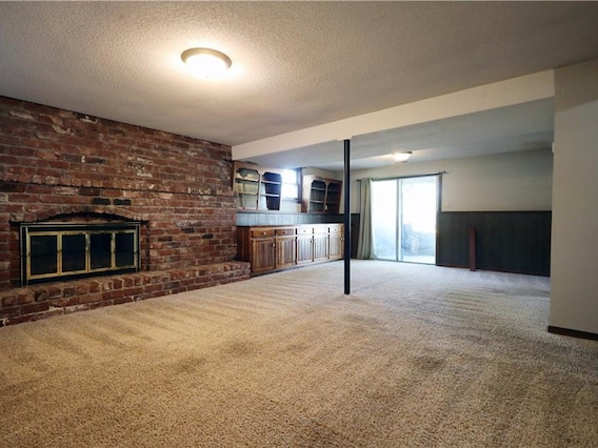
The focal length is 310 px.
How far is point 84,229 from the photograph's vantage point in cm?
386

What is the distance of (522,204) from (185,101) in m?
6.15

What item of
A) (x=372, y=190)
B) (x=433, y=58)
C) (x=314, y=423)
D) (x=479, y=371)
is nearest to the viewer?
(x=314, y=423)

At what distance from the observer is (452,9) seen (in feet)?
6.35

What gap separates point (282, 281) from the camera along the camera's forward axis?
506 cm

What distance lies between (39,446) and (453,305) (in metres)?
3.69

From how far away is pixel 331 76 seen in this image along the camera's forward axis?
112 inches

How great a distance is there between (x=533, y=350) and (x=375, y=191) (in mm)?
5878

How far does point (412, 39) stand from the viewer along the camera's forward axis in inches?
88.4

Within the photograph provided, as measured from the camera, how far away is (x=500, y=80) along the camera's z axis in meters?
2.93

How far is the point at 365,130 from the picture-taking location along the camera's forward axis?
390 centimetres

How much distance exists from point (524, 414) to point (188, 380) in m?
1.85

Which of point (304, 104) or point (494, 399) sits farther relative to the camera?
point (304, 104)

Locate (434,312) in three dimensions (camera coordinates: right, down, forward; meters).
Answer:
(1.43, 0.94, 3.32)

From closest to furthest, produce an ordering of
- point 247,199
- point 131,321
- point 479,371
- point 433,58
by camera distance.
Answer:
1. point 479,371
2. point 433,58
3. point 131,321
4. point 247,199

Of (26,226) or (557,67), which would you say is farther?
(26,226)

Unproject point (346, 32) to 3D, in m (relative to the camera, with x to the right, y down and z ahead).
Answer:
(0.33, -1.33, 2.16)

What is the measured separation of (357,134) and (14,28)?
3289 millimetres

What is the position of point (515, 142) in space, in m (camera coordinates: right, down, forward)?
(3.57, -1.35, 5.20)

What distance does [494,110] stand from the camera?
3.10 meters

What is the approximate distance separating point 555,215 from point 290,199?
17.0 feet

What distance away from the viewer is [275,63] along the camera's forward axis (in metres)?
2.61

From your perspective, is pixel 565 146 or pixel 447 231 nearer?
pixel 565 146
